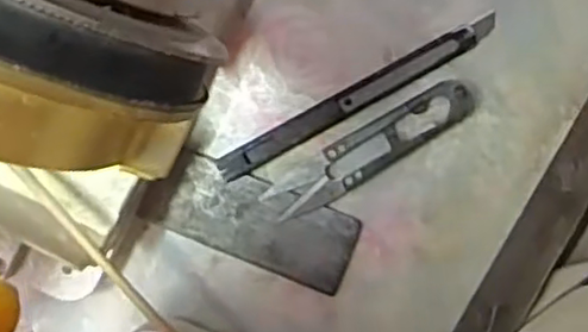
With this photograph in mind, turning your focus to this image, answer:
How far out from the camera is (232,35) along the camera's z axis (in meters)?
0.34

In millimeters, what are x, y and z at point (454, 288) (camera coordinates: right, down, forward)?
(75, 57, 359)

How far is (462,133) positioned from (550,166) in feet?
0.14

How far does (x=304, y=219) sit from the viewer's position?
0.36 m

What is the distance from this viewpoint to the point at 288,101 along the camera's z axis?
34.9 centimetres

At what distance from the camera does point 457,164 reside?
34.9 centimetres

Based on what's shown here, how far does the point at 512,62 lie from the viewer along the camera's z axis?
34.0 cm

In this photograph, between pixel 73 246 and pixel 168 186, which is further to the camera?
pixel 168 186

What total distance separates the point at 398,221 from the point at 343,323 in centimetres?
5.6

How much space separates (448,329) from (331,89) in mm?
126

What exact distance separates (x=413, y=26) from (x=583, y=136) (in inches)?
3.62

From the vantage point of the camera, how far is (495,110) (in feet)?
1.13

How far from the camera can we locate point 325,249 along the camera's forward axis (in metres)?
0.36

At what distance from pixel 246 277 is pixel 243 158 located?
0.06 meters

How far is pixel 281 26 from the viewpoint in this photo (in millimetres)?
344

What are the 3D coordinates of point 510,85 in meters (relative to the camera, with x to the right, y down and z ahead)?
(0.097, -0.036, 0.341)

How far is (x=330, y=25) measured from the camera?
1.125ft

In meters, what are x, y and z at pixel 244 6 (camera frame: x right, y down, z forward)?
(-0.022, -0.070, 0.342)

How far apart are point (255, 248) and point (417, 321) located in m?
0.08

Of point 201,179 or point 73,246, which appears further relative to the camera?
point 201,179
